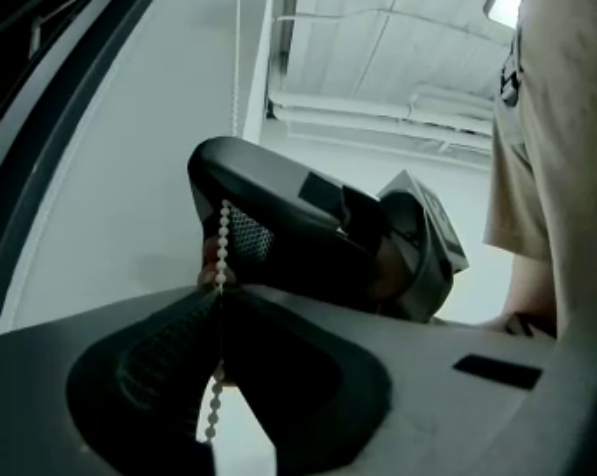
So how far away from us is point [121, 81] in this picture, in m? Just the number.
0.27
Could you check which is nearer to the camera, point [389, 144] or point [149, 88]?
point [149, 88]
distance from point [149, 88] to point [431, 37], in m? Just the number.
1.94
